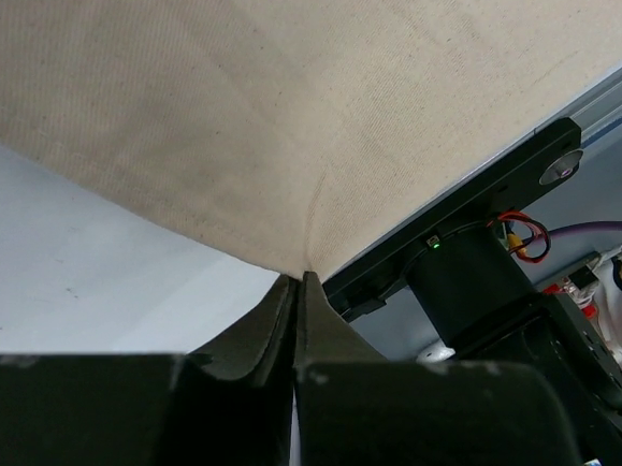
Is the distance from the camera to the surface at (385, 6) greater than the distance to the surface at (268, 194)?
No
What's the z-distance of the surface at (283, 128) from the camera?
I'd estimate 15.0 cm.
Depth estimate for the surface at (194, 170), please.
Estimated at 14.5 cm.
